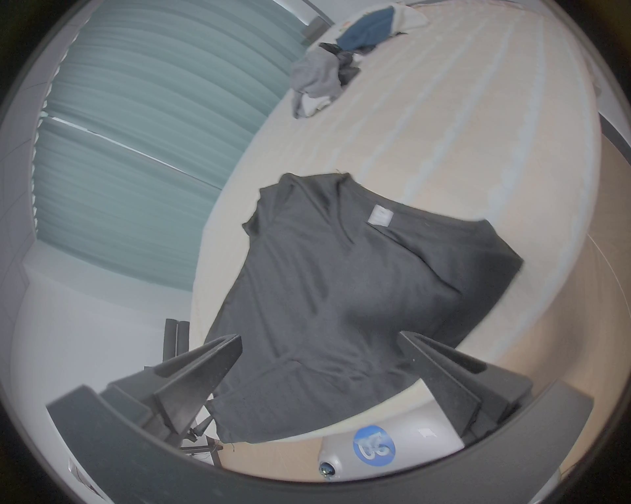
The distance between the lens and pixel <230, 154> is 50.8 inches.
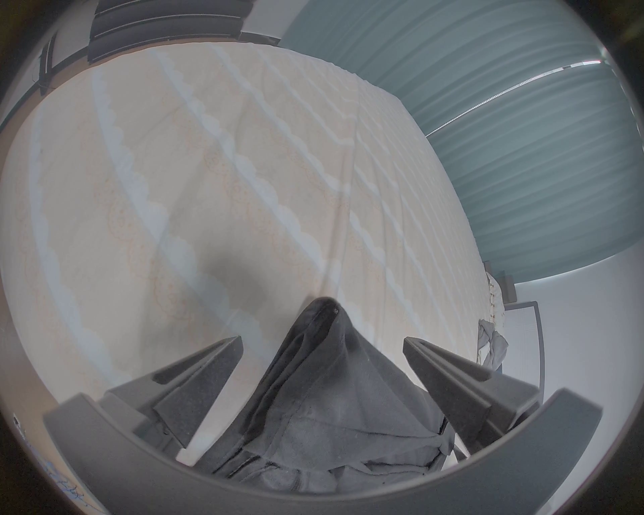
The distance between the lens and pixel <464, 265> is 20.0 inches.
